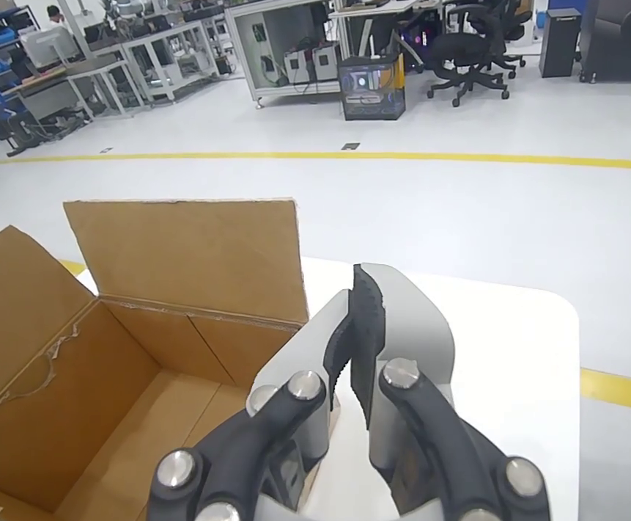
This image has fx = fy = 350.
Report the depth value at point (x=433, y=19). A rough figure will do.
Its depth is about 353 centimetres.
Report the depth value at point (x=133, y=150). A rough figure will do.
Its depth is about 369 centimetres.
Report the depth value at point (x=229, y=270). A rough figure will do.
Its depth is about 36 centimetres.
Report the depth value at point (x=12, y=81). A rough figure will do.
Its depth is about 466 centimetres.
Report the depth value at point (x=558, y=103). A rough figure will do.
Its depth is about 257 centimetres.
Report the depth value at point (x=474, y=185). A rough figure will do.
Its depth is about 191 centimetres.
